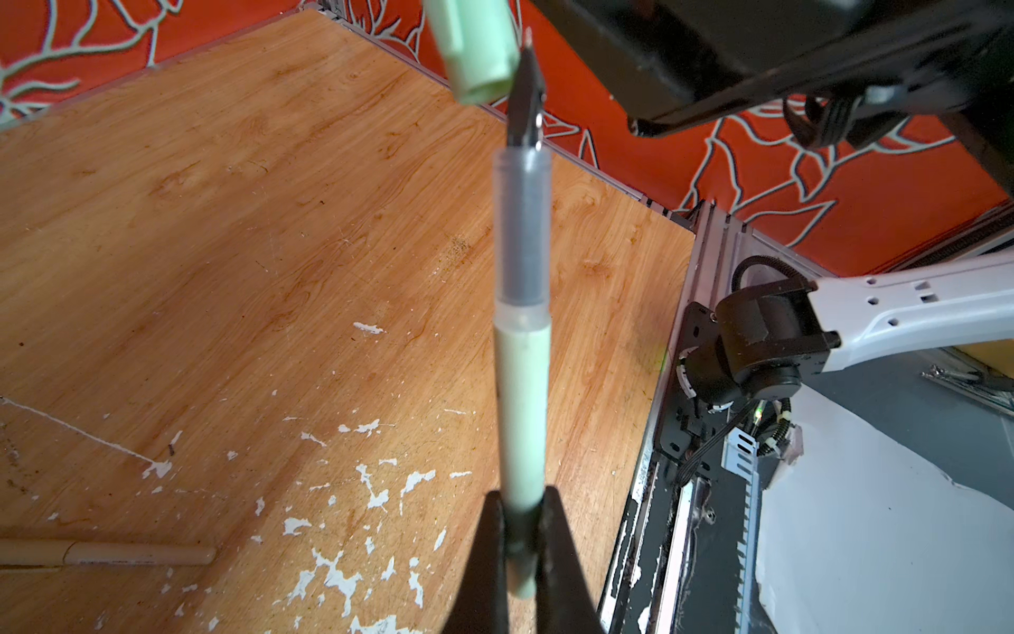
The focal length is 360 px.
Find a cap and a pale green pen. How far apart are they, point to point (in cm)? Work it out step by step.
Cap: pixel (474, 55), depth ≈ 5.9 cm
Pale green pen: pixel (522, 357), depth ≈ 7.1 cm
Gap in the image plane ≈ 4.9 cm
Depth gap = 7.1 - 5.9 = 1.2 cm
Straight-line distance = sqrt(gap in the image plane^2 + depth gap^2) = sqrt(4.9^2 + 1.2^2) = 5.0 cm
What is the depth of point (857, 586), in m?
0.35
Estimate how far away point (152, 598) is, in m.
0.23
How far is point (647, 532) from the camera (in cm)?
32.8
